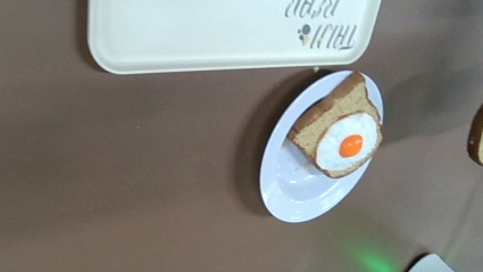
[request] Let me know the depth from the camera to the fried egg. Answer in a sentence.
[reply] It's 22.9 inches away.
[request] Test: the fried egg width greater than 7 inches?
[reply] No.
